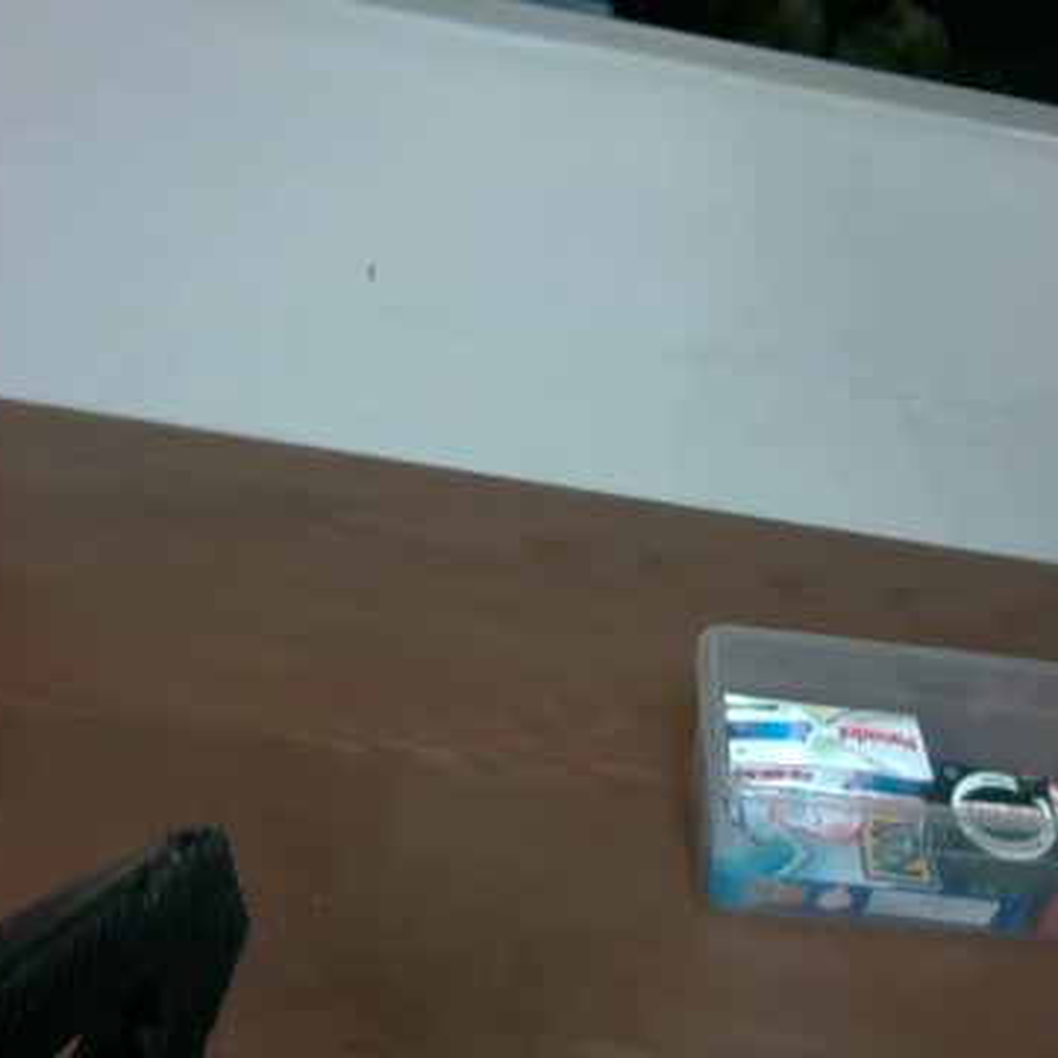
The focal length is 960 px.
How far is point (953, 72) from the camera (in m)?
0.732
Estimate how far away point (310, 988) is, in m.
0.429
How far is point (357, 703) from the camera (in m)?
0.587
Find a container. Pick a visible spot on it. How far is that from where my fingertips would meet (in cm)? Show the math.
Where the fingertips would meet: at (658, 868), depth: about 9.5 cm
Container: at (1056, 724), depth: about 59.4 cm
Ahead = object depth - fingertip depth = 59.4 - 9.5 = 49.9 cm
Right of the fingertips: about 24.4 cm
Down from the fingertips: about 8.7 cm
Straight-line distance = sqrt(ahead^2 + right^2 + down^2) = sqrt(49.9^2 + 24.4^2 + 8.7^2) = 56.2 cm
